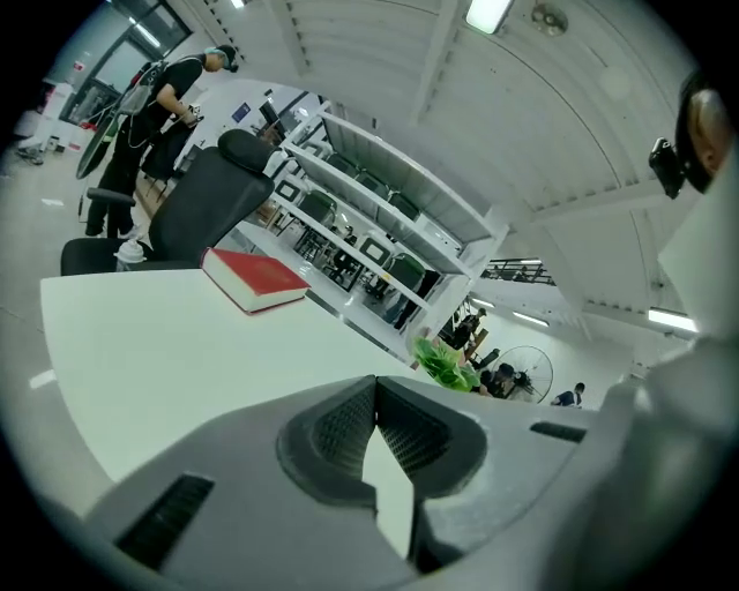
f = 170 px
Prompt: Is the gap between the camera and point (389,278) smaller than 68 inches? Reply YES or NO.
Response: YES.

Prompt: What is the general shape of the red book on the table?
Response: A rectangular block

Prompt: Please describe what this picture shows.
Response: A gripper is positioned over a white table holding a red book and a green leafy item, with an office chair, white shelving and several people in a large indoor space behind it.

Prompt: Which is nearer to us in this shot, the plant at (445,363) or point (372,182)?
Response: The plant at (445,363).

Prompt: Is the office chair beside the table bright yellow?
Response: No, the office chair beside the table is black.

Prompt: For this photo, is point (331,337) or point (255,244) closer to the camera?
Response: Point (331,337).

